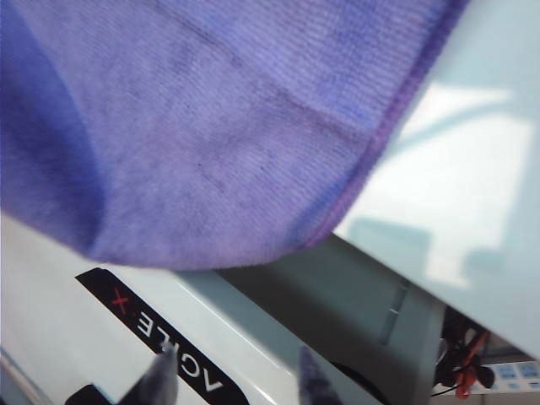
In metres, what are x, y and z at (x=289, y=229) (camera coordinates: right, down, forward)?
(0.006, 0.011, 0.146)

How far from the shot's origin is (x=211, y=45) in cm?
14.2

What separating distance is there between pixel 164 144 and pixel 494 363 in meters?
1.09

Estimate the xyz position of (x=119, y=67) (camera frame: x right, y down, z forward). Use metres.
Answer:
(-0.069, -0.060, 0.172)

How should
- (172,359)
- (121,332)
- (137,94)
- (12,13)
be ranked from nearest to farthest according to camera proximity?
1. (172,359)
2. (137,94)
3. (12,13)
4. (121,332)

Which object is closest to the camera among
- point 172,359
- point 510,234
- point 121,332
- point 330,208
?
point 172,359

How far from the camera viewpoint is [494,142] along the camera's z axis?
10.6 centimetres

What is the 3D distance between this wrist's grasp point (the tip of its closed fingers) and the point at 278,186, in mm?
64

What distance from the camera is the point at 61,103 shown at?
19.9cm

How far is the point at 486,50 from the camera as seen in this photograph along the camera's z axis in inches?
3.99

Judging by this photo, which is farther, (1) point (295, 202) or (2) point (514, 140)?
(1) point (295, 202)

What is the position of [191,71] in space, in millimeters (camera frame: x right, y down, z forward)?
(-33, -51, 151)

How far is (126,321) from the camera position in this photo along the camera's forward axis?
0.23m

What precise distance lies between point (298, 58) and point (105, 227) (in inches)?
5.34

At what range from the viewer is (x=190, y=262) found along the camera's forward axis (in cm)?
18.3

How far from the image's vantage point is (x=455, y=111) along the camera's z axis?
0.357ft

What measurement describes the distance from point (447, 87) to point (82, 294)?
236 mm

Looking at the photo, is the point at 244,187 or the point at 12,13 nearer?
the point at 244,187

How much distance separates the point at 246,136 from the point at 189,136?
0.094 feet

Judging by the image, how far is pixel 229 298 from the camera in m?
0.20

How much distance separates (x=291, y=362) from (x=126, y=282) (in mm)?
105

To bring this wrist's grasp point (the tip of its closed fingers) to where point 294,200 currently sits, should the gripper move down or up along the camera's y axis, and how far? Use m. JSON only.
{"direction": "up", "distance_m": 0.038}

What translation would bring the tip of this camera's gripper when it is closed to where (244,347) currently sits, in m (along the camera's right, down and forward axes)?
(-0.006, 0.032, 0.088)

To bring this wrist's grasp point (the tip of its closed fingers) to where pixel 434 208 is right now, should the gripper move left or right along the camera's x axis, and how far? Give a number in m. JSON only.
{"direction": "right", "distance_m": 0.058}

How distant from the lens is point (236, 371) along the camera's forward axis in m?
0.19

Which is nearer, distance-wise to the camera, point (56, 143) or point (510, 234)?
point (510, 234)

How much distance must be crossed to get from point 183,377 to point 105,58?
16.7 centimetres
